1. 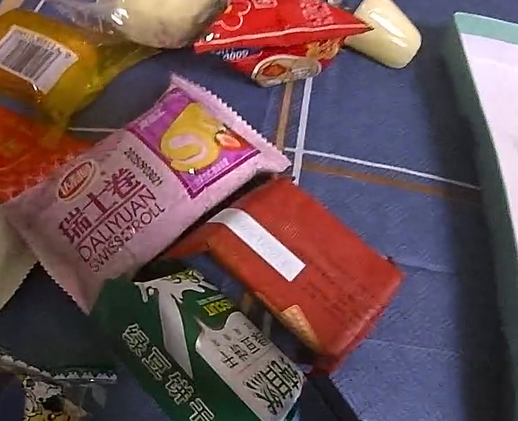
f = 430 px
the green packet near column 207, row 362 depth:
0.114 m
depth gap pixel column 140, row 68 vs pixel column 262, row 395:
0.112 m
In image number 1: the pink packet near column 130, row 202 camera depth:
0.147 m
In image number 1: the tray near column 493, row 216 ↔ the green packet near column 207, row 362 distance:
0.137 m
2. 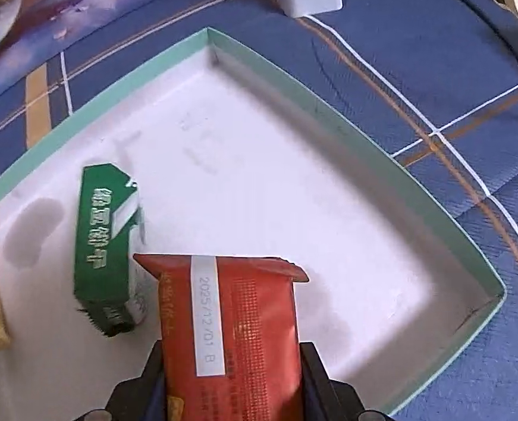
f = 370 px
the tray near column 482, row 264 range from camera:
0.128 m
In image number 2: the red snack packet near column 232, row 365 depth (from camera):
0.095 m
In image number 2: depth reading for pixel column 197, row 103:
0.231 m
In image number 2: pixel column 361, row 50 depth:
0.235 m
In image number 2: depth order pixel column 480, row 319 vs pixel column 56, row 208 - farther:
pixel column 56, row 208
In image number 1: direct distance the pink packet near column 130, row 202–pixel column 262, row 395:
0.080 m
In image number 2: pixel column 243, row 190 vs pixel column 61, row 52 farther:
pixel column 61, row 52
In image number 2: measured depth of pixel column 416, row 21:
0.246 m
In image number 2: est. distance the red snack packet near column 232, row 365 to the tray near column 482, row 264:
0.107 m
